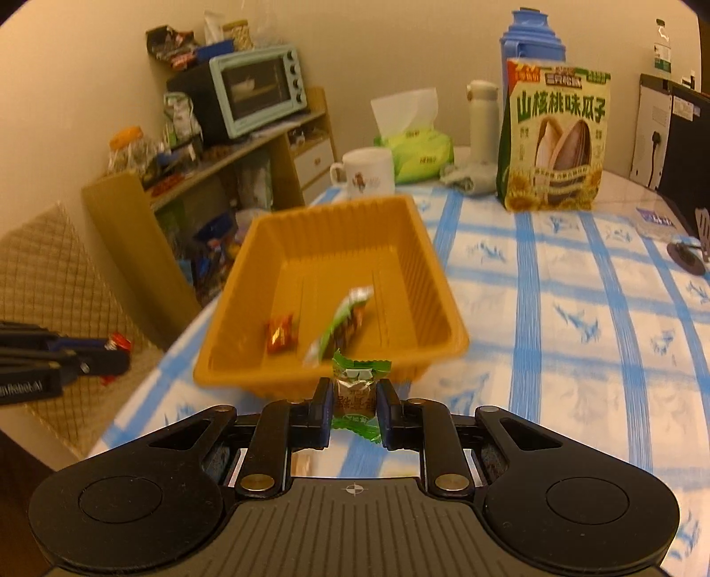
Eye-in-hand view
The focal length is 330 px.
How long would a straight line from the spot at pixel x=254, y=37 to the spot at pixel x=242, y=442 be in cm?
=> about 134 centimeters
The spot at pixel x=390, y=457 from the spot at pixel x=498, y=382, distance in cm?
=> about 12 centimeters
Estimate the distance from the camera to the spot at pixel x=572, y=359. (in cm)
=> about 27 centimeters
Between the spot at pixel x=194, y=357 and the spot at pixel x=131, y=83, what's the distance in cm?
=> about 112 centimeters
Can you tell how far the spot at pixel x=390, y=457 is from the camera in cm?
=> about 24 centimeters
